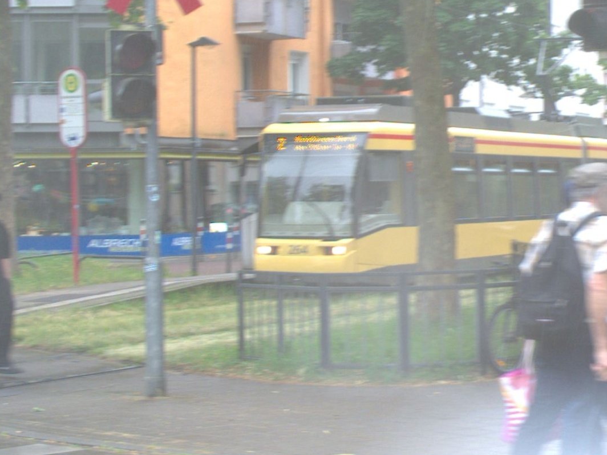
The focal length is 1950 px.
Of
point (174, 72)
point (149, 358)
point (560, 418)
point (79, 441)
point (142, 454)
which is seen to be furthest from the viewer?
point (174, 72)

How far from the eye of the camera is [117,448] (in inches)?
518

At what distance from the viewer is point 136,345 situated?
22108 millimetres

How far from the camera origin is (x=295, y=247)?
32.4 m

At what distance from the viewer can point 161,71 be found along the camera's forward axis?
4654cm

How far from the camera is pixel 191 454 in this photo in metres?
12.7

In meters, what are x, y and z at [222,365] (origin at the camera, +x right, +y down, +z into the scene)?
(-0.80, 1.34, 19.27)

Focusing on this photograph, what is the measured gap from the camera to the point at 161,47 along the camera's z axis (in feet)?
153

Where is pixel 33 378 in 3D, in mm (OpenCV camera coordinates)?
(-2578, 1439, 18790)

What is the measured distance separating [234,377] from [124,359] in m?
2.74

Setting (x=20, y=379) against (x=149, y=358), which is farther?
(x=149, y=358)

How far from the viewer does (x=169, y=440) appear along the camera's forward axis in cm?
1342

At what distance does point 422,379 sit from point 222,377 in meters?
2.34

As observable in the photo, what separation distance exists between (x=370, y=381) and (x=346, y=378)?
0.24m

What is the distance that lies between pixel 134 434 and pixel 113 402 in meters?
2.03

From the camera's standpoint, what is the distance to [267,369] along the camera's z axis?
60.6 ft

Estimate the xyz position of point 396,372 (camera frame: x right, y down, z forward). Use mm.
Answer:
(831, 1291, 17479)

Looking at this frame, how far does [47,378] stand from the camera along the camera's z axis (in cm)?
1885

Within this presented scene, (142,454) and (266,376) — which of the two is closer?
(142,454)

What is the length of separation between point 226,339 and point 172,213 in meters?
24.7

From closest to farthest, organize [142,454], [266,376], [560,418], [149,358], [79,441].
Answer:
[560,418], [142,454], [79,441], [266,376], [149,358]

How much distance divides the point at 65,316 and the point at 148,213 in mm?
20425
